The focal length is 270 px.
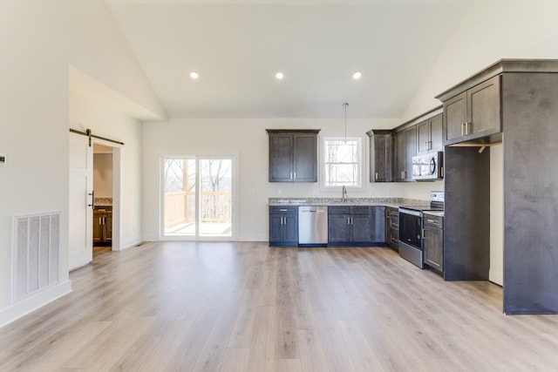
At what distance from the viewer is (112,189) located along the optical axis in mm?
5867

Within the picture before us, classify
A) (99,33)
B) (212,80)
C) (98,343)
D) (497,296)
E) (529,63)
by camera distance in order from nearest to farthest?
(98,343) → (529,63) → (497,296) → (99,33) → (212,80)

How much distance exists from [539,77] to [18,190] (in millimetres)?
5352

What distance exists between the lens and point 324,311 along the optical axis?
280cm

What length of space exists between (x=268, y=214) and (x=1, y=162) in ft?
14.7

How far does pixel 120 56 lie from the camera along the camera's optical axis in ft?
14.3

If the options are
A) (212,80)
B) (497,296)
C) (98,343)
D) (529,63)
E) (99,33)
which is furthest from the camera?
(212,80)

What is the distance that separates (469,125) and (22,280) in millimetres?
5105

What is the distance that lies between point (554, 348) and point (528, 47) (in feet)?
10.3

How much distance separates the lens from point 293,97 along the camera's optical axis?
5.71 meters

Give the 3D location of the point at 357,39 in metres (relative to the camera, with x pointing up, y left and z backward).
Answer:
(2.41, -1.28, -4.47)

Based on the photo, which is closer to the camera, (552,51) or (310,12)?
(552,51)

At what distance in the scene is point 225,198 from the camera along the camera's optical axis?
636 centimetres

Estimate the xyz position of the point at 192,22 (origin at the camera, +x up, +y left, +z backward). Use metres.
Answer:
(2.53, 1.34, -4.21)

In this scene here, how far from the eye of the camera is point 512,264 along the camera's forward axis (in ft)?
9.09

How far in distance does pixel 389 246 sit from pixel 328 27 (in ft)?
14.0

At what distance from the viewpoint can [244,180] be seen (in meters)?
6.30

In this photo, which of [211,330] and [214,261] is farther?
[214,261]

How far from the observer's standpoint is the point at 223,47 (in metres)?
4.61

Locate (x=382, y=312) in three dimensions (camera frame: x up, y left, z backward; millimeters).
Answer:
(-1292, -1056, -2783)

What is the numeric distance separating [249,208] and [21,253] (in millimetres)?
4041

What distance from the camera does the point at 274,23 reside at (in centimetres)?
424

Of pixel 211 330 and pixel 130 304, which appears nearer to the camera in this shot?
pixel 211 330
